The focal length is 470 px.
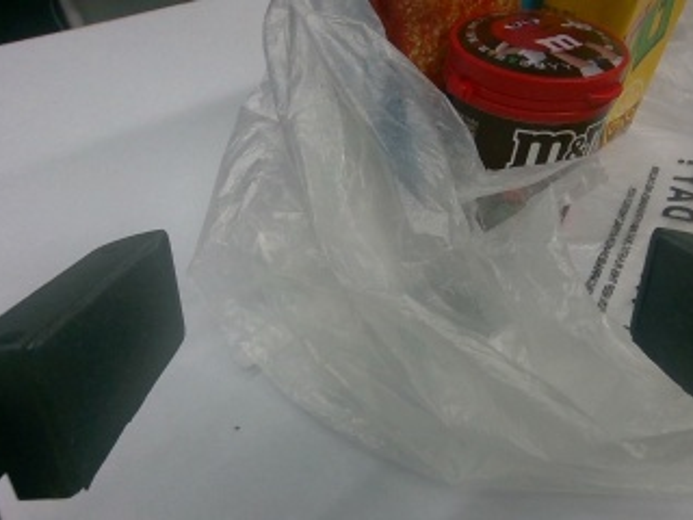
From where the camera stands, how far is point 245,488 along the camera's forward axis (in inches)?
5.33

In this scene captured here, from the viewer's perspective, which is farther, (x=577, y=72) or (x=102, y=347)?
(x=577, y=72)

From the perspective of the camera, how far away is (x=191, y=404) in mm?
155

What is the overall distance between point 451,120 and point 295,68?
2.06 inches

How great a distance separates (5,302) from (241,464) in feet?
0.385

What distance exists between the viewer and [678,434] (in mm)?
134

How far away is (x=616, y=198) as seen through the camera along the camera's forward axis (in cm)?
21.9

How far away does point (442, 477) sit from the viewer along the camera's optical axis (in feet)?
0.443

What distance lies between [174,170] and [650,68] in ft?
0.818

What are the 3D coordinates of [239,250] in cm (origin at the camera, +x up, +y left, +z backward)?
(0.4, 3.9, -17.3)

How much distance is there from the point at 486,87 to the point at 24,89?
0.298m

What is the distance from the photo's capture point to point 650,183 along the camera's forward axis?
225 mm

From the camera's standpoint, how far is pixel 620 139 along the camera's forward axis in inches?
9.88

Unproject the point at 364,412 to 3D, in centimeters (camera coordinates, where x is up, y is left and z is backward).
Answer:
(-4.8, -0.6, -14.8)

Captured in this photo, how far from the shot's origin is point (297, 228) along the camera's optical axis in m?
0.172

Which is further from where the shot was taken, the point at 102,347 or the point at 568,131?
the point at 568,131

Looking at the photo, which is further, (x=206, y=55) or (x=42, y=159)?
(x=206, y=55)

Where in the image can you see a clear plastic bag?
[371, 269]
